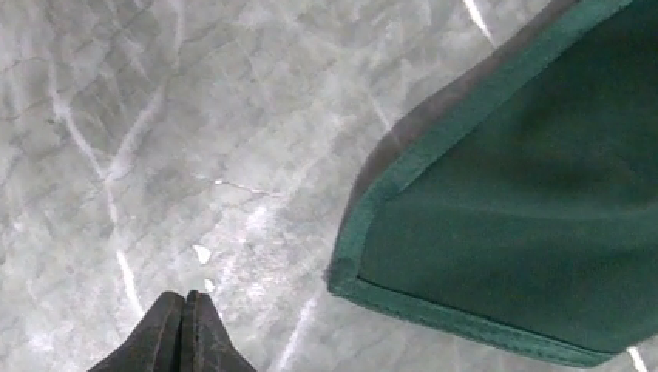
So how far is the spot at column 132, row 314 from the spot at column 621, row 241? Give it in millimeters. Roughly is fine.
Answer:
Approx. 147 mm
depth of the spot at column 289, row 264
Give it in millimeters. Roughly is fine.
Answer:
Approx. 202 mm
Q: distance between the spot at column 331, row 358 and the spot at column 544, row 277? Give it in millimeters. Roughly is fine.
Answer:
Approx. 70 mm
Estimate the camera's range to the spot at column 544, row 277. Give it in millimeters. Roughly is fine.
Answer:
Approx. 218 mm
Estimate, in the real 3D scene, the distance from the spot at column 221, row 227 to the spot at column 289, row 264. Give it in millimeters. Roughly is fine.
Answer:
Approx. 24 mm
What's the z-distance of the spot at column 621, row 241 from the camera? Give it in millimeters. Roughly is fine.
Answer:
Approx. 213 mm
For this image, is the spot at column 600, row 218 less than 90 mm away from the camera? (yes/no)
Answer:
No
